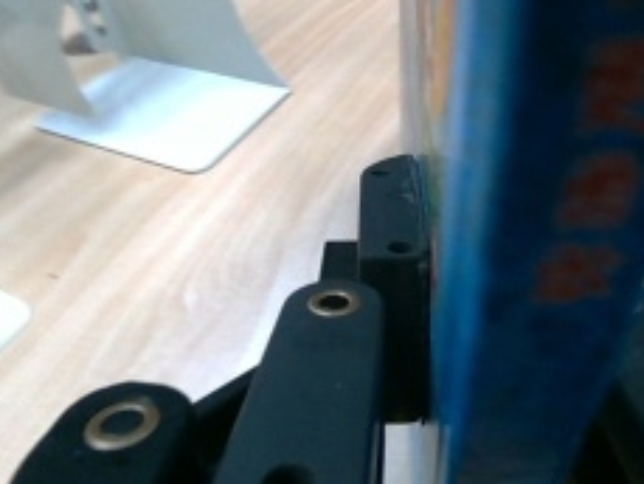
<question>How do the point at (77, 35) and the point at (54, 353) compare, which is closer to the camera?
A. the point at (54, 353)
B. the point at (77, 35)</question>
<answer>A</answer>
<question>please estimate depth for the point at (156, 336)
A. 19 inches
B. 10 inches</question>
<answer>B</answer>
<question>From the camera's point of view, is the point at (158, 426) or the point at (57, 83) farther away?
A. the point at (57, 83)
B. the point at (158, 426)</question>
<answer>A</answer>
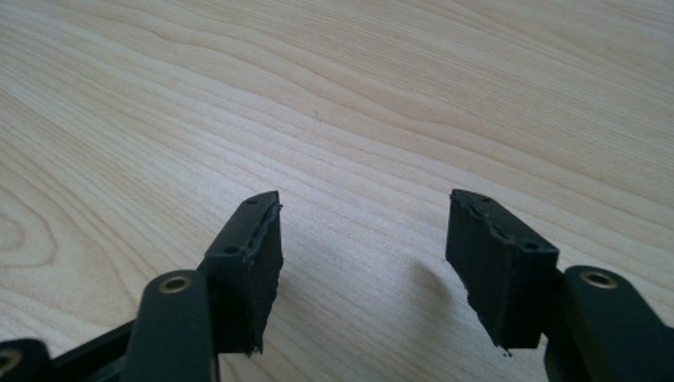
<question>How do the point at (666, 121) and the point at (522, 245) compare, which is closer to the camera?
A. the point at (666, 121)
B. the point at (522, 245)</question>
<answer>B</answer>
<question>please estimate depth for the point at (355, 327)
A. 3 inches
B. 2 inches
C. 4 inches
D. 6 inches</question>
<answer>C</answer>
<question>From the camera's point of view, is the point at (29, 288) or the point at (301, 72) farther away?
A. the point at (29, 288)
B. the point at (301, 72)</question>
<answer>B</answer>
